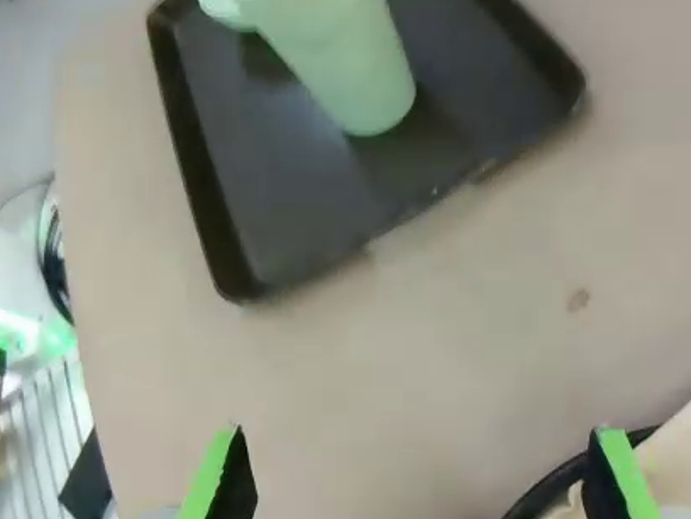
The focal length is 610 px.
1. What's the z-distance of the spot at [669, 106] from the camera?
Somewhere near 363 mm.
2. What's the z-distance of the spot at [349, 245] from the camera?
Somewhere near 398 mm.
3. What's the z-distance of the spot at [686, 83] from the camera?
Somewhere near 363 mm.
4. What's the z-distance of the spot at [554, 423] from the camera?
Somewhere near 323 mm.
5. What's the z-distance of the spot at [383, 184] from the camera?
Somewhere near 422 mm.
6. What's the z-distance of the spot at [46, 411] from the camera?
Somewhere near 674 mm.
